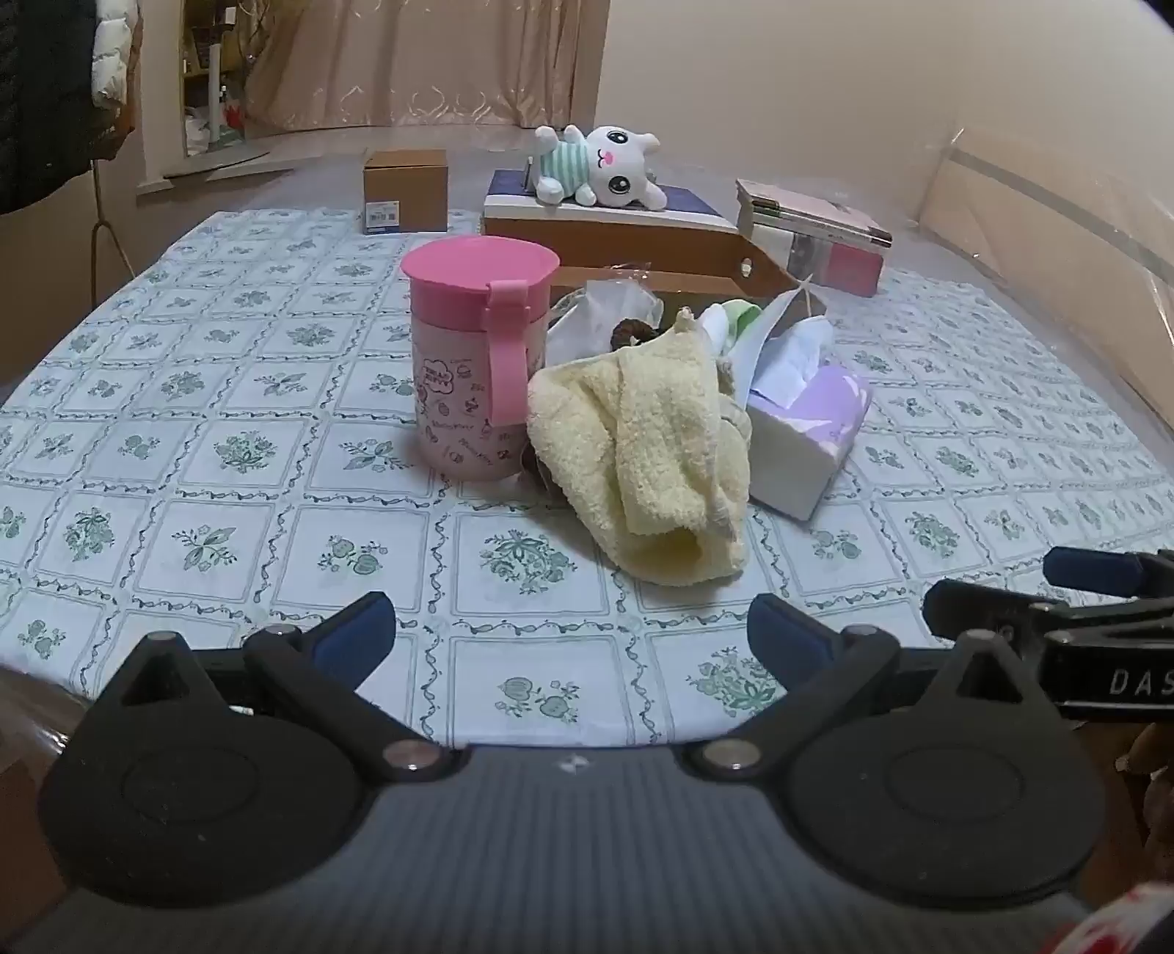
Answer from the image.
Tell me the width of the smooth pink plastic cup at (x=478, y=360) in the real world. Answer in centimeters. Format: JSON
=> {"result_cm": 7.6}
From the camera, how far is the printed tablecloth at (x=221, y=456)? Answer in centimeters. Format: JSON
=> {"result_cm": 32.8}
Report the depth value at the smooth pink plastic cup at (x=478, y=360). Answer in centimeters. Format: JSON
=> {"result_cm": 29.3}
